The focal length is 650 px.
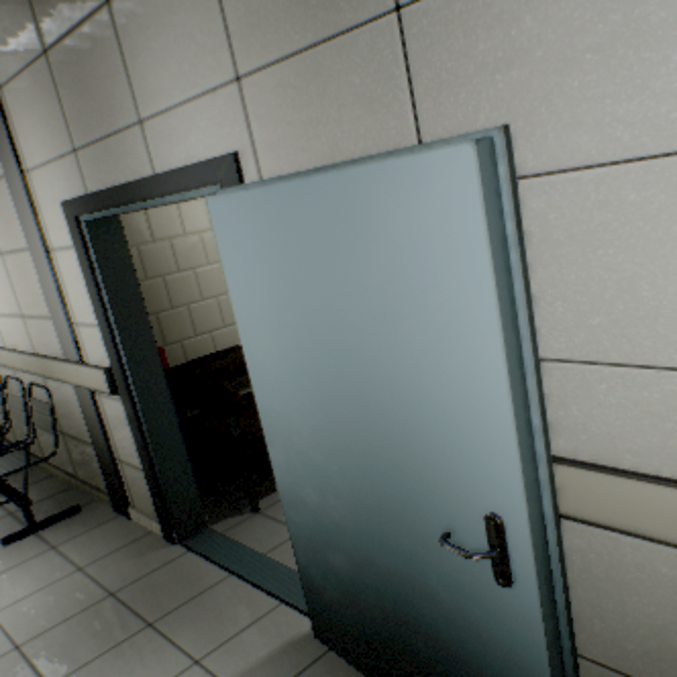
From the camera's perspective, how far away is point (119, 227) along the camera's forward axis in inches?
156

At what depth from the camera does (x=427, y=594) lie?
2.13 m

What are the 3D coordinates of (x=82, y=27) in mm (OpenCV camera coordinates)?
(-1139, -1413, 3179)

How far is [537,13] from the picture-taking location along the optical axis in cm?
147

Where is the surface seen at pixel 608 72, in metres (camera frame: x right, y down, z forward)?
(0.60, -0.58, 1.38)

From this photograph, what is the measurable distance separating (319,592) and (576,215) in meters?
2.03

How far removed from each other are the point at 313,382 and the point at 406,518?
58cm

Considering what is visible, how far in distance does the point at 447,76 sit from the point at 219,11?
3.48ft

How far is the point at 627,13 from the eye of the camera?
1.31 m

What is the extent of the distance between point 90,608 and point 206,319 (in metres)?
2.20

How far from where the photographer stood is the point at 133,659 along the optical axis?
3268mm

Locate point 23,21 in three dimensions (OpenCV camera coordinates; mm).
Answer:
(-1600, -1639, 3657)

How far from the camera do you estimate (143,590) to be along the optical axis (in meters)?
3.87

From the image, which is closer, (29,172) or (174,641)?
(174,641)

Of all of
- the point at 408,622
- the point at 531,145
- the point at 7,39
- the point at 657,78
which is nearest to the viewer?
the point at 657,78

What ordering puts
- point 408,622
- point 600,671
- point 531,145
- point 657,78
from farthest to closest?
1. point 408,622
2. point 600,671
3. point 531,145
4. point 657,78

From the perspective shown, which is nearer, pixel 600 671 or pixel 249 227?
pixel 600 671

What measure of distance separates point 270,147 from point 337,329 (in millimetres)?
740

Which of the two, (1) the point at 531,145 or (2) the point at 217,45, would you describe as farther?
(2) the point at 217,45

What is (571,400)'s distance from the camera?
66.7 inches

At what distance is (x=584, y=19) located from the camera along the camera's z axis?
1387 millimetres

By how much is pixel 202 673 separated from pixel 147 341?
6.27 feet

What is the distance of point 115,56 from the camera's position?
303cm
